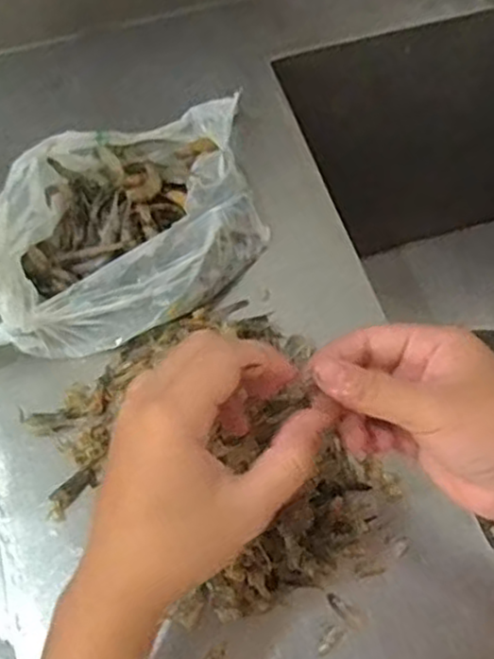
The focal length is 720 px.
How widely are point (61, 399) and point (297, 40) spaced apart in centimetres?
34.5

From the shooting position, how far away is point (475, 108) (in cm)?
74.8

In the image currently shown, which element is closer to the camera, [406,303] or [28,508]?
[28,508]

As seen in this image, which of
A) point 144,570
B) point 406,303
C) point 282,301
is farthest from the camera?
point 406,303

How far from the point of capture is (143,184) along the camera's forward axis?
19.37 inches

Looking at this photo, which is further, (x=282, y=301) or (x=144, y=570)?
(x=282, y=301)

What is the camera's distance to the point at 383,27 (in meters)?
0.611

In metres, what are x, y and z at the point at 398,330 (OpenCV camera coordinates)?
(0.068, 0.002, 0.330)

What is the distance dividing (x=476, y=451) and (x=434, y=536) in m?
0.124

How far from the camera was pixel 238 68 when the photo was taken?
578 millimetres

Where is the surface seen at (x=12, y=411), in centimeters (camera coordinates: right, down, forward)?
(-14.1, 5.1, 43.4)

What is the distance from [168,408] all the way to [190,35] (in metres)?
0.412

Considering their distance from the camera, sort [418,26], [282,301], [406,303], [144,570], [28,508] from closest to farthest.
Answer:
[144,570]
[28,508]
[282,301]
[418,26]
[406,303]

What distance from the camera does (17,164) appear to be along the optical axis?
475mm

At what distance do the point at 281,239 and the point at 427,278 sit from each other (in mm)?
390

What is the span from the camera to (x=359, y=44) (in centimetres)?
60.9

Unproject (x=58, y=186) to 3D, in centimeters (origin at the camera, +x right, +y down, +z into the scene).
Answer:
(-12.8, -9.4, 50.3)

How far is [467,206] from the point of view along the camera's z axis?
2.863ft

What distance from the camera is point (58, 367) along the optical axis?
1.491 ft

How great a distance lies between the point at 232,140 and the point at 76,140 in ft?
0.373

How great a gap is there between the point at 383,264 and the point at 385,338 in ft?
1.730

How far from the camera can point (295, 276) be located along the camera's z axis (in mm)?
484
